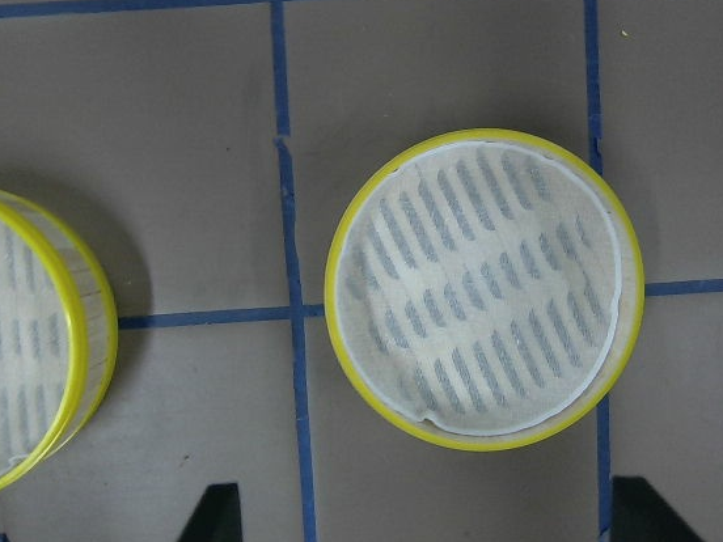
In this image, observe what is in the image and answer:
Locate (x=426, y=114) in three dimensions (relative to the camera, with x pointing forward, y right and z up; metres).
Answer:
(0.464, 0.049, 0.119)

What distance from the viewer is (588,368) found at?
0.45 metres

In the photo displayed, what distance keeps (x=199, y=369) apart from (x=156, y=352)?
36 mm

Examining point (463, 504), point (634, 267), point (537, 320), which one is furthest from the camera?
point (463, 504)

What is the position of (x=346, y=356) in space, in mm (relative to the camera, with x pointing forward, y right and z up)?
(430, -11, -61)

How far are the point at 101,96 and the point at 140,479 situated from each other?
298 millimetres

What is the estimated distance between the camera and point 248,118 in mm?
463

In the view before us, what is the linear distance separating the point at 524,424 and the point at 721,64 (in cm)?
31.3

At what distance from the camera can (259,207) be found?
469 mm

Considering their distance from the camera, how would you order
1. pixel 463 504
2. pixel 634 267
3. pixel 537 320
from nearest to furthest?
pixel 634 267 < pixel 537 320 < pixel 463 504

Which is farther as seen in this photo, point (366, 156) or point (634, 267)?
point (366, 156)

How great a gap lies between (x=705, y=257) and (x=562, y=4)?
22.4 centimetres

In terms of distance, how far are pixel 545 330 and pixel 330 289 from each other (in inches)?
6.39

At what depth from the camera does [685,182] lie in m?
0.47

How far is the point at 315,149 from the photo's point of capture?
0.47 metres

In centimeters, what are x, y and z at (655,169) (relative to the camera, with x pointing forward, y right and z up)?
(46.6, 22.7, 7.9)

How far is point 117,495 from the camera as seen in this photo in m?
0.49

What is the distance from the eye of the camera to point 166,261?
0.47 meters

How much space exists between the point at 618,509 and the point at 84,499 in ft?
1.52

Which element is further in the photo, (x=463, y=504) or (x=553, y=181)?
(x=463, y=504)

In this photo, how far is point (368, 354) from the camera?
1.462 feet

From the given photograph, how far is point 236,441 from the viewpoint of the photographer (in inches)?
19.01
